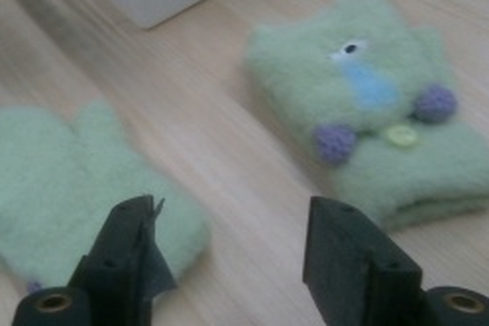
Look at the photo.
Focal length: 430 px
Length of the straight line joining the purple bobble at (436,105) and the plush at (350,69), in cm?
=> Close to 3.5 cm.
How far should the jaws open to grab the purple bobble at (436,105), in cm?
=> Roughly 1.6 cm.
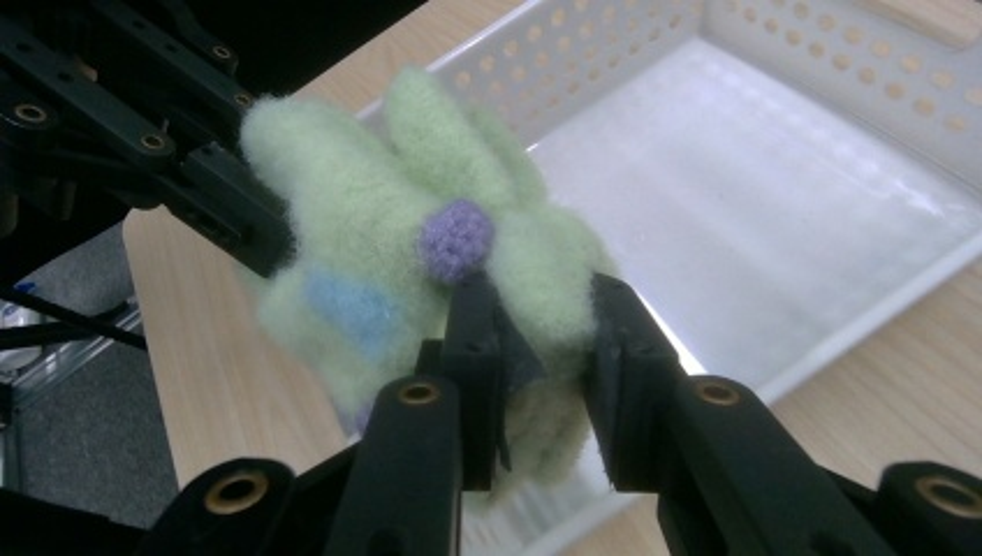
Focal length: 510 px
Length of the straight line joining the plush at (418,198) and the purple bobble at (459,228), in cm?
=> Close to 1.0 cm.
